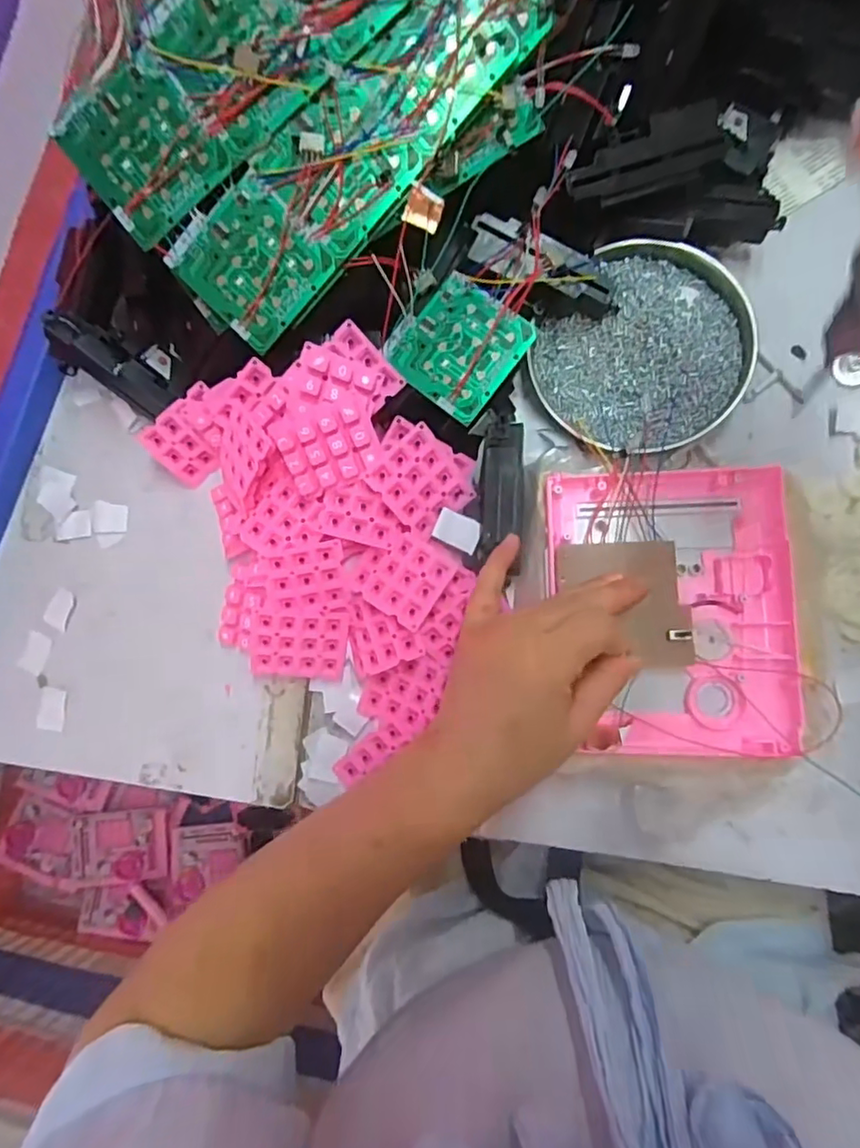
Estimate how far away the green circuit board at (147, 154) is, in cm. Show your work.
Edge pixels: (84, 90), (188, 214)
True size ≈ 8.9 cm
Size in the image = √((188 - 84)² + (214 - 90)²) = 162 px
Focal length ≈ 570 px
Distance from the camera = focal length · true size / size in the image = 570 · 8.9 / 162 = 31.3 cm
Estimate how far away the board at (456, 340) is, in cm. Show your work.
Edge pixels: (494, 297), (421, 394)
True size ≈ 7.5 cm
Size in the image = √((494 - 421)² + (394 - 297)²) = 121 px
Distance from the camera = focal length · true size / size in the image = 570 · 7.5 / 121 = 35.3 cm
